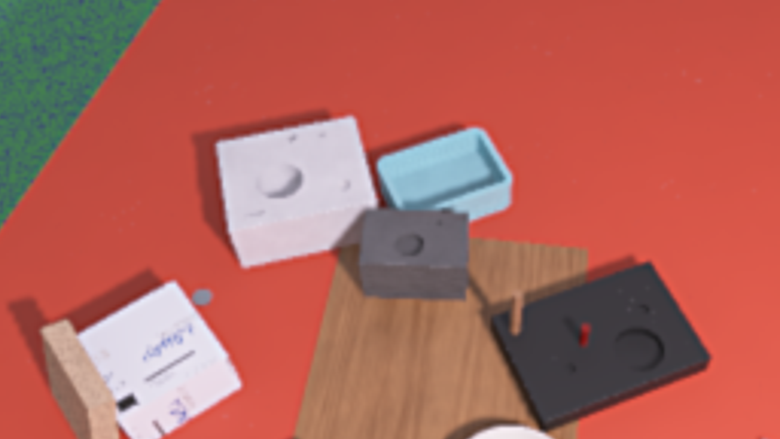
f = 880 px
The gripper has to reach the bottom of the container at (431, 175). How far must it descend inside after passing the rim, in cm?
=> 3
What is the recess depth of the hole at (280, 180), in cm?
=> 3
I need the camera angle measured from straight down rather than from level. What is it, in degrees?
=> 38
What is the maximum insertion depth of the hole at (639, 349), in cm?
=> 1
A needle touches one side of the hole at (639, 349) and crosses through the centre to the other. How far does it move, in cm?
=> 5
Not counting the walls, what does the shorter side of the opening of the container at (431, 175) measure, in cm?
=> 8
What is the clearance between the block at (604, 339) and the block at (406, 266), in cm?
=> 4
